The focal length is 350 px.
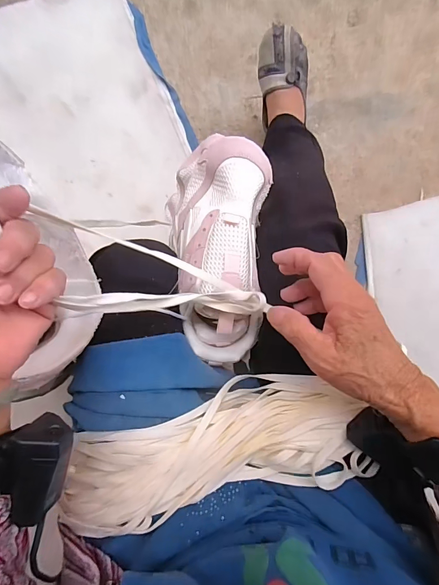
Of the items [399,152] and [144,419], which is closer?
[144,419]

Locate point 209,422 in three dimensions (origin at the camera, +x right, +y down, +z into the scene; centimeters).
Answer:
(-1.0, 12.6, 33.4)

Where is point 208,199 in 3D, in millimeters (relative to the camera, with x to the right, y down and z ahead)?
(-11, -95, 363)

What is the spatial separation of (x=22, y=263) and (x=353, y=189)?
0.689 metres

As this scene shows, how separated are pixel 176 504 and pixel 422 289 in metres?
0.650

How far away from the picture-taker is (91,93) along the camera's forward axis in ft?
2.618

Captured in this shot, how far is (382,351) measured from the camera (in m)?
0.242

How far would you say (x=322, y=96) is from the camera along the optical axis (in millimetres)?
777

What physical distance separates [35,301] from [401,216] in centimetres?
73.1

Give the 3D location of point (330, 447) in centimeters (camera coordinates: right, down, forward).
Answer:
(9.8, 13.8, 30.5)

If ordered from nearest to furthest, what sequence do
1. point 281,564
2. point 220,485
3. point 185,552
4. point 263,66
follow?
point 281,564 → point 185,552 → point 220,485 → point 263,66

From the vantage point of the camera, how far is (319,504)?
1.005 feet

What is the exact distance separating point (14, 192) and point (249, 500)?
0.996 feet

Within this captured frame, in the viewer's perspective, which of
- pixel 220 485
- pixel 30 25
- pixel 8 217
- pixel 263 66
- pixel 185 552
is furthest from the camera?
pixel 30 25

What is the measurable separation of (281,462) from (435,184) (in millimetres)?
692

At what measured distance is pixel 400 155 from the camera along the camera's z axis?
0.750 meters

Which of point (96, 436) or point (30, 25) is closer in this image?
point (96, 436)

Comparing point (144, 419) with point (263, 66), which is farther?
point (263, 66)

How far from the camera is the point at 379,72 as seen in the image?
0.765m

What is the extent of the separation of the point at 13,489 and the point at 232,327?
0.216 m

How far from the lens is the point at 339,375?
0.244 m

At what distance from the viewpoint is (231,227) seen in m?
0.346

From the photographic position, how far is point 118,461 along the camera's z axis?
1.024 ft
